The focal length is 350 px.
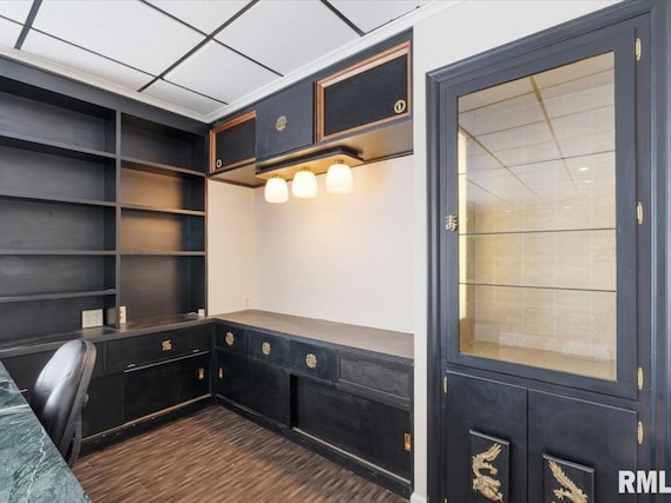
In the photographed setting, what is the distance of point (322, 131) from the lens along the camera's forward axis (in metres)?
2.41

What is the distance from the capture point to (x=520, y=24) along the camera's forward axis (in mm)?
1572

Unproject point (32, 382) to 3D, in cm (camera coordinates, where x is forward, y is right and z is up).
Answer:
(230, -197, -85)

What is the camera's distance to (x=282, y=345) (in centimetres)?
264

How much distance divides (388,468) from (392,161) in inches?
81.1

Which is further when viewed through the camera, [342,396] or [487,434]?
[342,396]

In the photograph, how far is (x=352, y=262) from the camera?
2.89m

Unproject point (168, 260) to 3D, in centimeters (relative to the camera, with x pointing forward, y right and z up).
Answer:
(338, -161, -9)

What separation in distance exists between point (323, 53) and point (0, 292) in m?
2.79

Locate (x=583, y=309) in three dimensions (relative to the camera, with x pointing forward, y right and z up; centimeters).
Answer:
(149, 106, -25)

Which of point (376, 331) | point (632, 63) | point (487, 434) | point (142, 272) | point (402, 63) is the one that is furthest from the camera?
point (142, 272)

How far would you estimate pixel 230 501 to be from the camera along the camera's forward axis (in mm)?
2031

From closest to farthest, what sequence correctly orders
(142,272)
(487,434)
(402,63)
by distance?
(487,434) → (402,63) → (142,272)

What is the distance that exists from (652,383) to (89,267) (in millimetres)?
3615

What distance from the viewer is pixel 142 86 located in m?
2.74

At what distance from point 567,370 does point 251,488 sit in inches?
74.6

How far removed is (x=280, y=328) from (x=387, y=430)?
3.63 feet

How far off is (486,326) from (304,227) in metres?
1.90

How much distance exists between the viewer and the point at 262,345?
2.80 m

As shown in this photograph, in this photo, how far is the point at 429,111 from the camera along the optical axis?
1.85 meters

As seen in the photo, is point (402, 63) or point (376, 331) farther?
point (376, 331)

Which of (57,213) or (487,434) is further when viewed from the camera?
(57,213)

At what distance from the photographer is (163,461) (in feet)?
7.96
